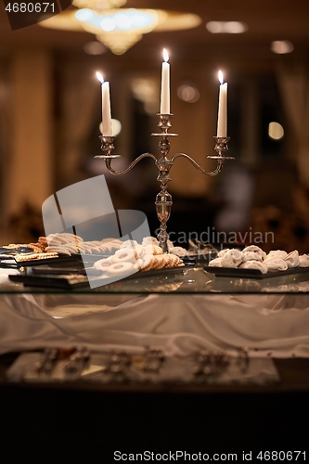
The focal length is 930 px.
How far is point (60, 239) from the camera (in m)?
2.28
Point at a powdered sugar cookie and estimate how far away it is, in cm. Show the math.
Position in the image: (254, 265)
Edge pixels: (240, 264), (266, 267)
Span in the image = sqrt((266 - 240)**2 + (267 - 264)**2) = 26 px
Real span ~ 5.7 cm
Distance = focal length * real span / span in the image = 930 * 5.7 / 26 = 203.9 cm
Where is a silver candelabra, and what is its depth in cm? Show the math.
Position in the image: (163, 169)
Edge pixels: (111, 173), (232, 158)
Span in the image = sqrt((232 - 111)**2 + (173 - 158)**2) = 122 px
Real span ~ 29.4 cm
Distance = focal length * real span / span in the image = 930 * 29.4 / 122 = 224.1 cm
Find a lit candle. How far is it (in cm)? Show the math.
Position in the image: (222, 108)
Edge pixels: (220, 70), (222, 136)
Span in the image = sqrt((222 - 220)**2 + (136 - 70)**2) = 66 px
Real span ~ 15.7 cm
Distance = focal length * real span / span in the image = 930 * 15.7 / 66 = 221.2 cm
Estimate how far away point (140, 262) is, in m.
2.03
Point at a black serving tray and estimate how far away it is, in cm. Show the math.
Position in the image: (70, 282)
Edge pixels: (12, 280), (190, 267)
Span in the image = sqrt((190 - 12)**2 + (280 - 267)**2) = 178 px
Real span ~ 36.8 cm
Distance = focal length * real span / span in the image = 930 * 36.8 / 178 = 192.3 cm
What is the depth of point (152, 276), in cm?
202.5
